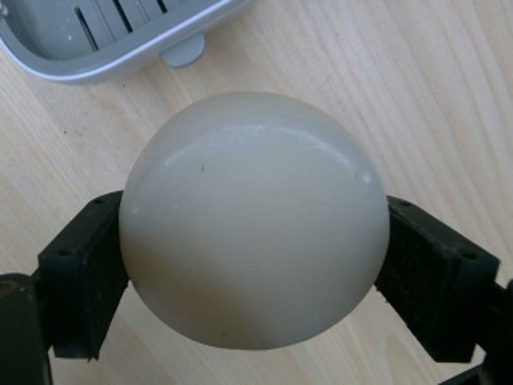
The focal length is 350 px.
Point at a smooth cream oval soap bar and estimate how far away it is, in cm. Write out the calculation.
Pixel: (255, 210)
Edges: (121, 221), (388, 221)
Size in the image = 388 - 121 = 267 px
True size ≈ 6.0 cm
Depth = focal length × true size / size in the image = 350 × 6.0 / 267 = 7.9 cm
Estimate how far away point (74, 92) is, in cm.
19.1
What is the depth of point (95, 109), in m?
0.194
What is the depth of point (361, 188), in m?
0.073
